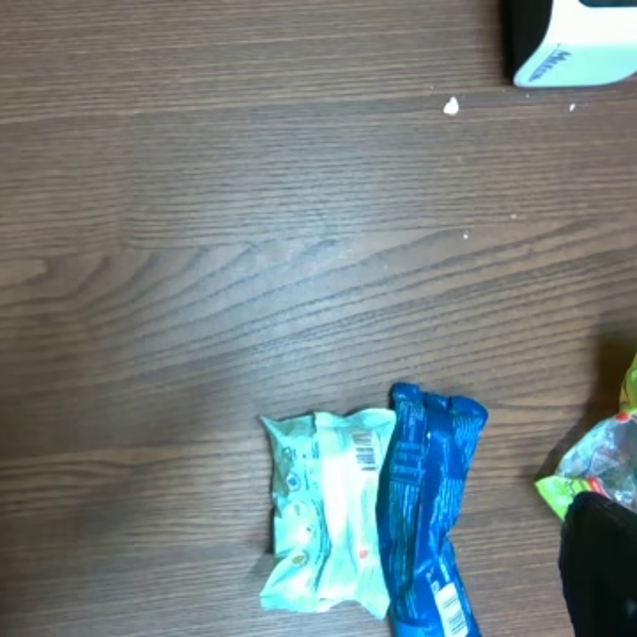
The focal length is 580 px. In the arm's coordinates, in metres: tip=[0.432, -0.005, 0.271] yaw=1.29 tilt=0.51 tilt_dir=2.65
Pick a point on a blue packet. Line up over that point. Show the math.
Blue packet: pixel (443, 422)
Spot straight below the gripper: (197, 388)
Error right in the image: about 0.154 m
Error up in the image: about -0.019 m
Image right, in the arm's axes = (cos(yaw), sin(yaw)) = (cos(1.29), sin(1.29)) = (0.277, 0.961)
Image up, in the arm's axes = (-sin(yaw), cos(yaw)) = (-0.961, 0.277)
Move = error right * image right + error up * image up = 0.154 * (0.277, 0.961) + (-0.019) * (-0.961, 0.277) = (0.061, 0.143) m
Target = tip + move = (0.432, -0.005) + (0.061, 0.143) = (0.493, 0.138) m
Length of the move = sqrt(0.061^2 + 0.143^2) = 0.155 m
Lined up before moving (within 0.02 m)? 0.155 >= 0.02, so no
